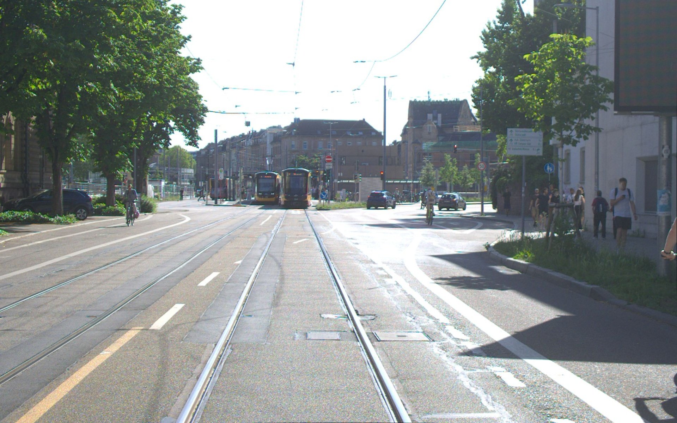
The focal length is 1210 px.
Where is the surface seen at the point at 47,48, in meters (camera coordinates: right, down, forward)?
(-8.15, -4.46, 34.13)

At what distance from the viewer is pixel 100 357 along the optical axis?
36.4 feet

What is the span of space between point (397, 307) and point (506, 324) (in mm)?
2066

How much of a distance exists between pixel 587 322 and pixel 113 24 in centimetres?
2483

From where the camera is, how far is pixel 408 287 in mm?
19724

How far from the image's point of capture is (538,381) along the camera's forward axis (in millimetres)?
10124

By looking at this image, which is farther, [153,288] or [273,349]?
[153,288]

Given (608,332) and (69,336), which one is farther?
(608,332)

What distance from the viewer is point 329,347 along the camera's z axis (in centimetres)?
1205

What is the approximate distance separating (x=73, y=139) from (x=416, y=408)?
47.3 metres

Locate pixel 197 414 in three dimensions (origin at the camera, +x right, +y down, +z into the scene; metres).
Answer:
(-0.96, 1.43, 8.40)

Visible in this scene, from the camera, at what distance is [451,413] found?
845 cm

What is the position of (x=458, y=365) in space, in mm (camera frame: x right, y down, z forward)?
(1103, 1418, 10909)

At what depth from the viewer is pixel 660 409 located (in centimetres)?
886

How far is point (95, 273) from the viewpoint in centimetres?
2236

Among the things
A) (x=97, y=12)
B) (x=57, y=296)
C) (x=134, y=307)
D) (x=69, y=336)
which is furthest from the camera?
(x=97, y=12)

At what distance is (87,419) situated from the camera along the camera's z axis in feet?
26.9

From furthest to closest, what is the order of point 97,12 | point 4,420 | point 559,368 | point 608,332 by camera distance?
1. point 97,12
2. point 608,332
3. point 559,368
4. point 4,420

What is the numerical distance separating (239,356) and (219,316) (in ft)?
12.6

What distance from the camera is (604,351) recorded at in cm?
1251

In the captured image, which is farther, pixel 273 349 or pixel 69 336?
pixel 69 336

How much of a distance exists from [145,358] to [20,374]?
127 cm

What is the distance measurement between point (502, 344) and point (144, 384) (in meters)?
4.50
